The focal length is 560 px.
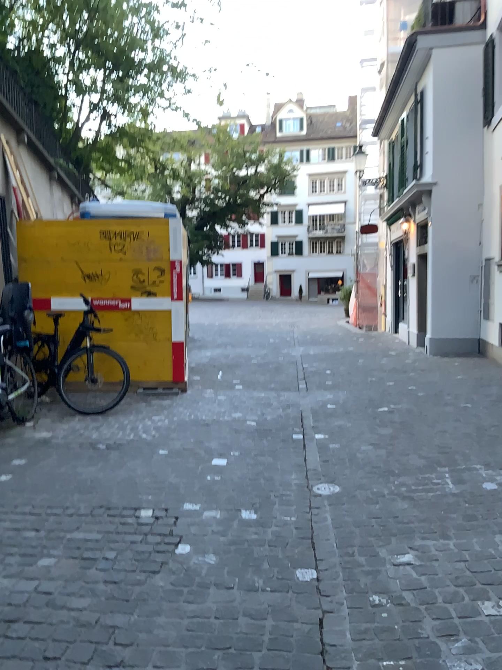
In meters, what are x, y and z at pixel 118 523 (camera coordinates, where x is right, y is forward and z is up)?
(-0.70, 2.95, -1.04)

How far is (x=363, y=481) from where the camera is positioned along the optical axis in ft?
11.6

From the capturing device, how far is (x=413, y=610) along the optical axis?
216 cm

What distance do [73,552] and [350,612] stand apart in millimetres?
1314

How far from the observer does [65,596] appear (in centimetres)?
227

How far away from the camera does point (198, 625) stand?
6.90 ft

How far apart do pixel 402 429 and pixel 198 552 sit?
246cm

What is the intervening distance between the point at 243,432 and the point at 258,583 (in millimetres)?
2316

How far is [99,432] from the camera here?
4660 mm

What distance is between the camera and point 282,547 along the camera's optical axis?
2.71 meters

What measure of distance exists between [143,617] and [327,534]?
1062 millimetres

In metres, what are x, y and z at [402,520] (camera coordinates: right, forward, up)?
(0.81, 2.93, -1.02)

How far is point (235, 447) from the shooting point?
4.28 meters

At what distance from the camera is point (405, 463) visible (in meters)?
3.81

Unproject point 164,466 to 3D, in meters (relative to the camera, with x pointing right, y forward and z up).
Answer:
(-0.59, 3.85, -0.96)

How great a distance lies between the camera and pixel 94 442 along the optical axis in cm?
436
